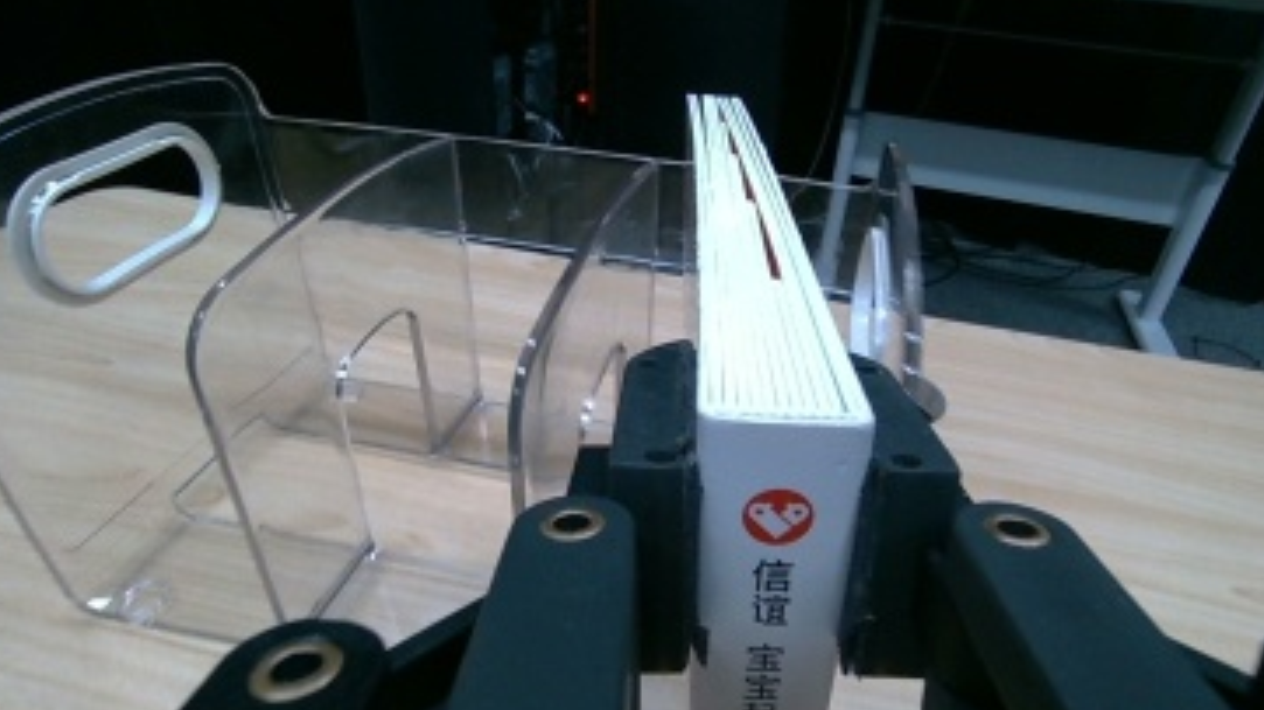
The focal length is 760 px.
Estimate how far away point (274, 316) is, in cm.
20.2
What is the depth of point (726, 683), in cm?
8.9
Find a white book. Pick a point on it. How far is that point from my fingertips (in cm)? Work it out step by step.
Where the fingertips would meet: at (748, 428), depth ≈ 11.2 cm
White book: at (786, 421), depth ≈ 7.5 cm
Ahead = object depth − fingertip depth = 7.5 − 11.2 = -3.7 cm
Right of the fingertips ≈ 0.1 cm
Down from the fingertips ≈ -0.3 cm
Distance = √(ahead² + right² + down²) = √((-3.7)² + 0.1² + (-0.3)²) = 3.7 cm
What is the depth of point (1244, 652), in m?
0.262
